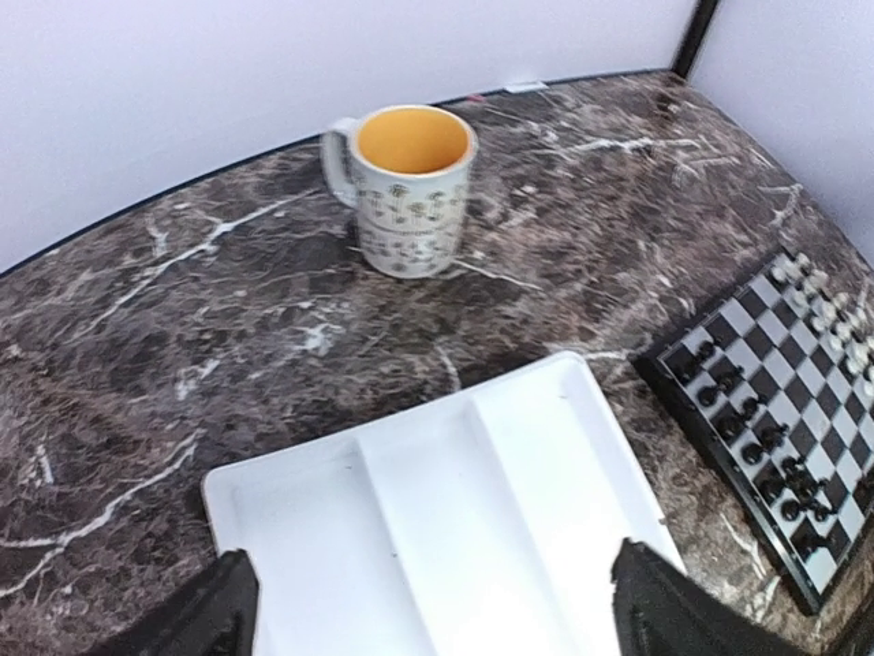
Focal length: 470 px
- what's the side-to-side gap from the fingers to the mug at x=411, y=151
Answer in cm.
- 1.5 centimetres to the left
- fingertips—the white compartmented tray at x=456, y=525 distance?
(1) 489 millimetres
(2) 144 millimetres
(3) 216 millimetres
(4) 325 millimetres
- 3
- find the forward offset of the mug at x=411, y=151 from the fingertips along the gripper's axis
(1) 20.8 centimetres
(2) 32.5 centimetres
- 2
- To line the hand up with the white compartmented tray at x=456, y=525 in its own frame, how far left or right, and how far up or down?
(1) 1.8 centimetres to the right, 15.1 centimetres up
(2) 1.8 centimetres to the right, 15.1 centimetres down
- 2
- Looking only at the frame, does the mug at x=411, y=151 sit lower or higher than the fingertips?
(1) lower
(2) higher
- 2
